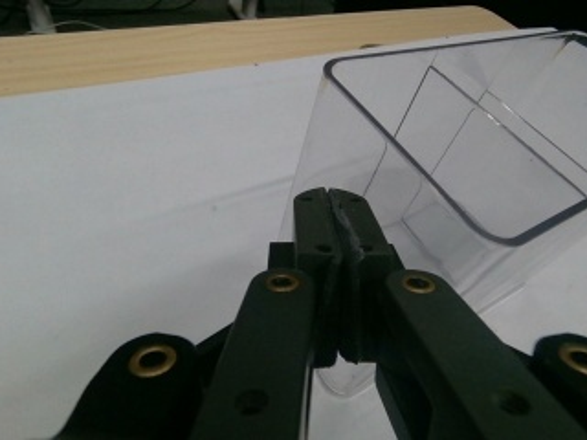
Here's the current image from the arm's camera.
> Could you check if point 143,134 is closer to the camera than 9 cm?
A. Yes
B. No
B
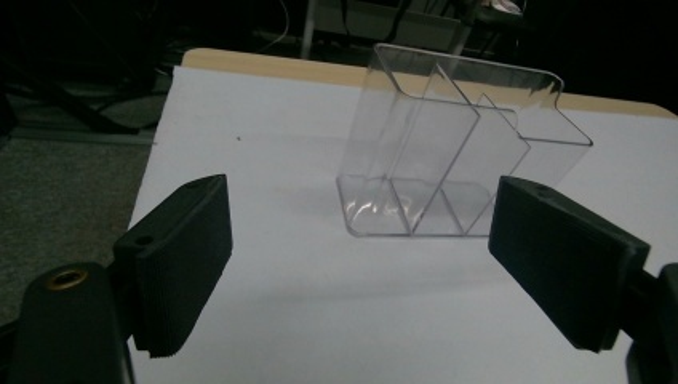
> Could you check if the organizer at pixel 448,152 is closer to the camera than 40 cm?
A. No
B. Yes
B
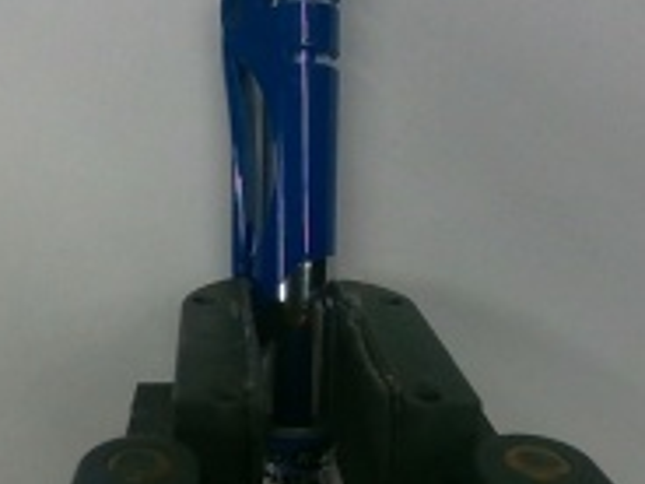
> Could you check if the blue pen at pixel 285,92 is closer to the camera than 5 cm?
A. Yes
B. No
B
